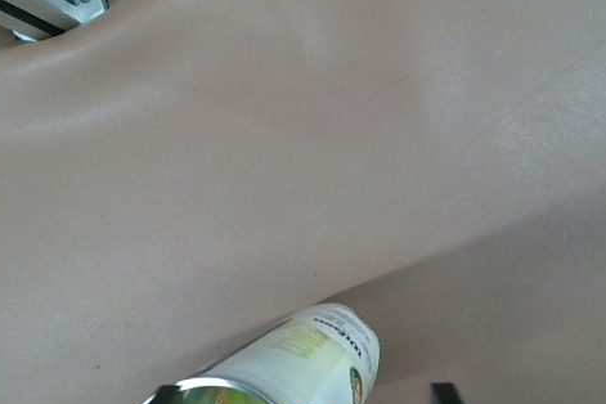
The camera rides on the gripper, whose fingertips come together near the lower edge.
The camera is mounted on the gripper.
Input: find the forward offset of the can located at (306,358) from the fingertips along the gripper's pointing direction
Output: 5.8 cm in the pointing direction.
